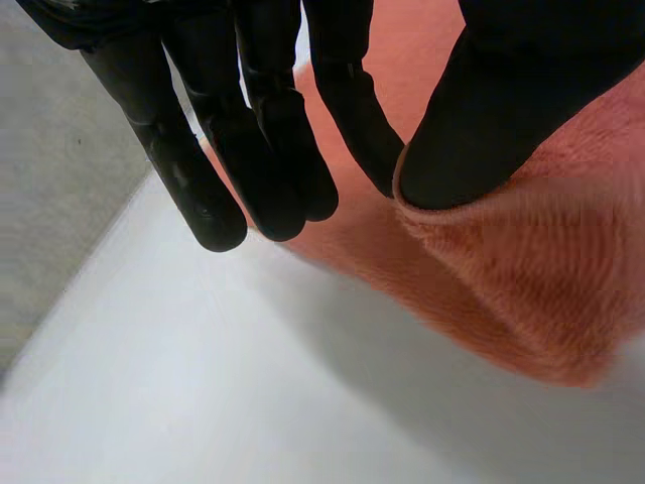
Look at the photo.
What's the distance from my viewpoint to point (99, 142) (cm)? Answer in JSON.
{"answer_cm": 56.2}
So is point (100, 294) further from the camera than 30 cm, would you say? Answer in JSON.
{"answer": true}
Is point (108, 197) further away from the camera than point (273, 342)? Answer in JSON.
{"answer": true}
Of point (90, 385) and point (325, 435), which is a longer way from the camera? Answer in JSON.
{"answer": "point (90, 385)"}
